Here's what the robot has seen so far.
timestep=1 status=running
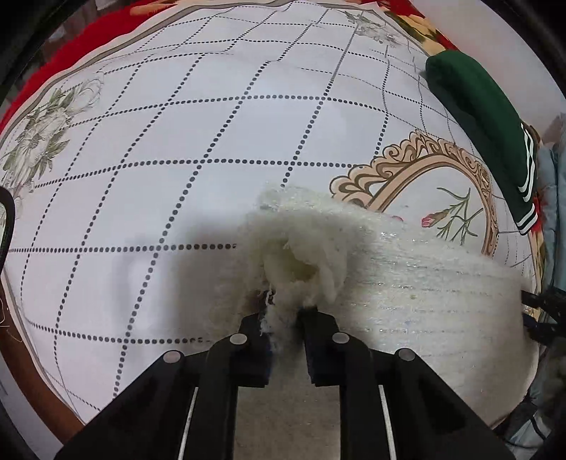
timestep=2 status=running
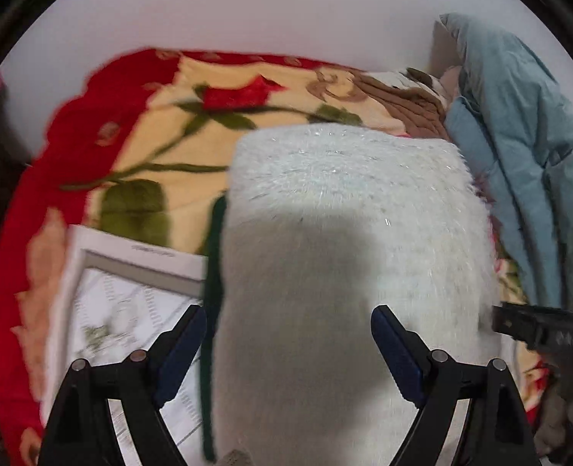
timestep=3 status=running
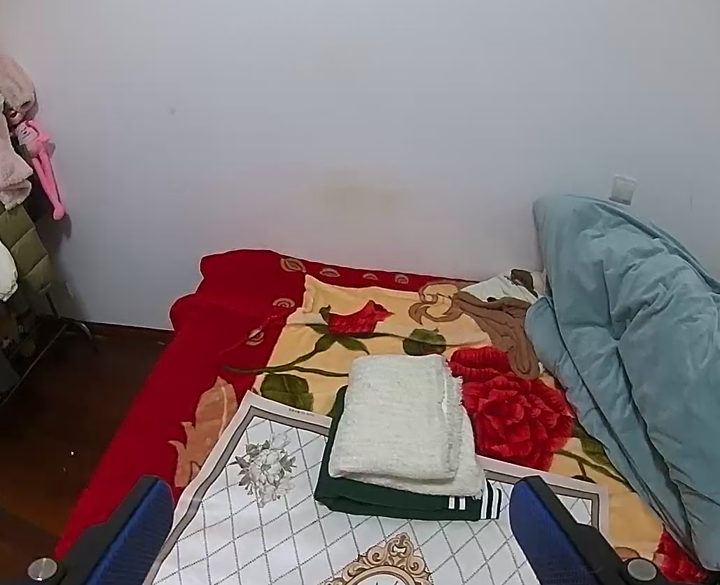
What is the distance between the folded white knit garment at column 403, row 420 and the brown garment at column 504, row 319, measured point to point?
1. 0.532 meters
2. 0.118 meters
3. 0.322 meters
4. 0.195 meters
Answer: 1. 0.532 meters
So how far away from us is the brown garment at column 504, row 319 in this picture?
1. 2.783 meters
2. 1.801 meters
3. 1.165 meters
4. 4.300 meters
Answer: 3. 1.165 meters
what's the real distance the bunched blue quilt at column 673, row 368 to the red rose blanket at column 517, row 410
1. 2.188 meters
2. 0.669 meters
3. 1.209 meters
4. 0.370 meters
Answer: 4. 0.370 meters
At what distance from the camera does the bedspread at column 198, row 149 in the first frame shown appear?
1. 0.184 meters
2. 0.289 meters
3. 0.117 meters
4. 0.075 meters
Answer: 3. 0.117 meters
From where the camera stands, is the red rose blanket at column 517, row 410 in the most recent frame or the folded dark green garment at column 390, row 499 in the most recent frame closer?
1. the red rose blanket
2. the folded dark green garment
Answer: 2. the folded dark green garment
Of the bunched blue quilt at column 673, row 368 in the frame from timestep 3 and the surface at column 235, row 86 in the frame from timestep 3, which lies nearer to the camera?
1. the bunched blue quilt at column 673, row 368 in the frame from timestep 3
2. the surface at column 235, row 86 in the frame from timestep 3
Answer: 1. the bunched blue quilt at column 673, row 368 in the frame from timestep 3
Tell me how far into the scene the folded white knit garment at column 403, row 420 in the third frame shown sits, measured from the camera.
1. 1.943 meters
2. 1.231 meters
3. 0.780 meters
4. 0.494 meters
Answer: 3. 0.780 meters
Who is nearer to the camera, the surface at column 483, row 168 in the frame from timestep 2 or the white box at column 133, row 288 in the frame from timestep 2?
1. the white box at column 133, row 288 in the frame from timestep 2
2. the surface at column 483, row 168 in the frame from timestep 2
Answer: 1. the white box at column 133, row 288 in the frame from timestep 2
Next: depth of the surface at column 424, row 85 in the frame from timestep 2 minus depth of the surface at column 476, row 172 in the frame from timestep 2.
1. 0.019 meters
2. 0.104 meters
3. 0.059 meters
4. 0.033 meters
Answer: 3. 0.059 meters
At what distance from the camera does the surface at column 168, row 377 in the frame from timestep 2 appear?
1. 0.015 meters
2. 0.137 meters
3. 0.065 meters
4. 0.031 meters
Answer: 3. 0.065 meters
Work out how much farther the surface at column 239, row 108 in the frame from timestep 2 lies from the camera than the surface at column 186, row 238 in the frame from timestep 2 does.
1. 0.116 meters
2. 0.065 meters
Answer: 1. 0.116 meters
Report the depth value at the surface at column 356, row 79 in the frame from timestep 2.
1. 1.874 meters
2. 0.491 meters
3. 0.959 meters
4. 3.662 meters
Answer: 2. 0.491 meters
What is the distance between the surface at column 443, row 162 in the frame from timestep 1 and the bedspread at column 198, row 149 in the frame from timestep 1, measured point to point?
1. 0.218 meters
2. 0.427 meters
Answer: 1. 0.218 meters
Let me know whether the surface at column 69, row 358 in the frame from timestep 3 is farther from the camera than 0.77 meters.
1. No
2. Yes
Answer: 2. Yes
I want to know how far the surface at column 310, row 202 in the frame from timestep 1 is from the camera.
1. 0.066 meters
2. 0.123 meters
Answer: 2. 0.123 meters
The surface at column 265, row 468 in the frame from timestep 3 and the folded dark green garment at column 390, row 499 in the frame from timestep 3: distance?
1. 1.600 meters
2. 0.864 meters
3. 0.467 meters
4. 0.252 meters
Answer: 4. 0.252 meters
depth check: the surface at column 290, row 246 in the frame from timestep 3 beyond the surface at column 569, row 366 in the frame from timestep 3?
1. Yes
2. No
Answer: 1. Yes
